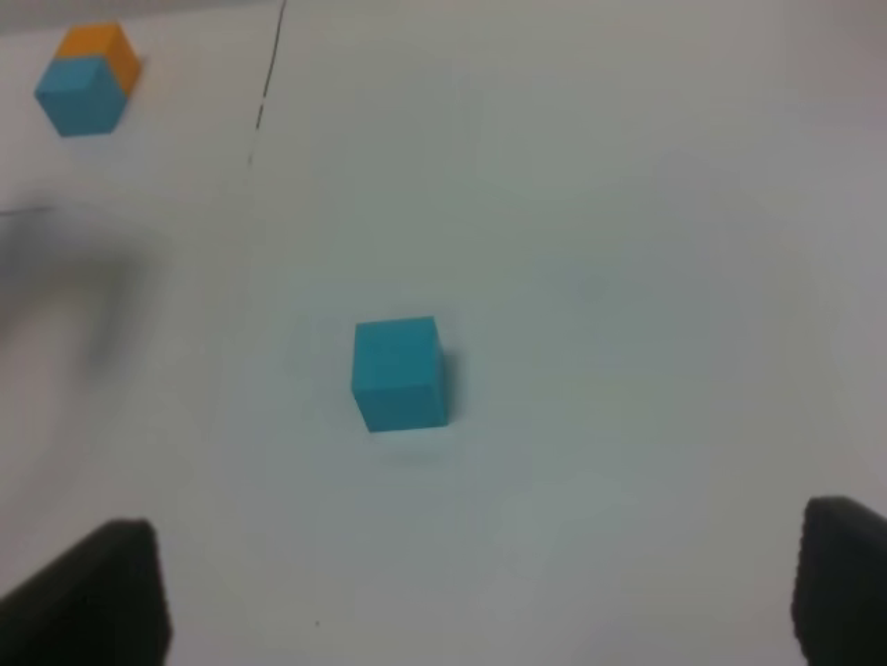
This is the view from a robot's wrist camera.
The cyan-blue cube is on the left or the right of the end effector? Reply in plain English.
Confirmed: left.
I need the approach-axis distance from the fingertips to the cyan-blue cube. Reply in plain English.
25.6 cm ahead.
